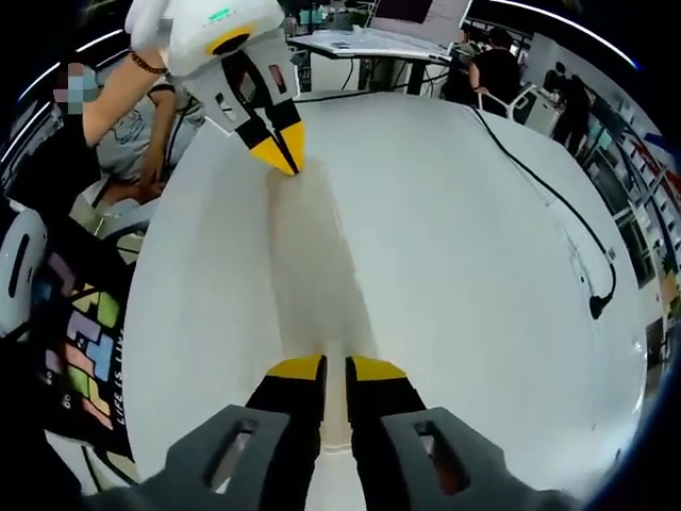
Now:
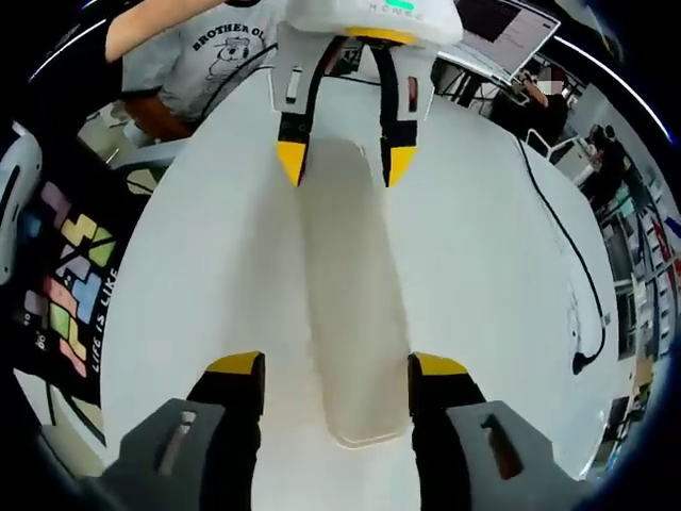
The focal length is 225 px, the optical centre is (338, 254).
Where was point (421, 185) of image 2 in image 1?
[378, 182]
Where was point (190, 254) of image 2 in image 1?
[180, 298]
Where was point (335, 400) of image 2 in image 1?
[333, 405]
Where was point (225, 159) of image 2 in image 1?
[194, 207]
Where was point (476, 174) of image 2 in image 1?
[434, 155]
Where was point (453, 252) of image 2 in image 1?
[423, 237]
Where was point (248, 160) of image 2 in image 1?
[214, 203]
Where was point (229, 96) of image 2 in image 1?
[188, 147]
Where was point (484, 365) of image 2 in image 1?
[486, 339]
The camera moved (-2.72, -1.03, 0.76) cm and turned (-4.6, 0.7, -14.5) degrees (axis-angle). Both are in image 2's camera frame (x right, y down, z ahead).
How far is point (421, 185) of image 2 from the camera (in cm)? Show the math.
Match in image 1: (378, 182)
Lens distortion: too large to triangulate
Estimated depth ≈ 21.9 cm
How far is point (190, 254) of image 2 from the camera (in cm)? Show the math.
Match in image 1: (180, 298)
Lens distortion: too large to triangulate
Estimated depth ≈ 15.2 cm
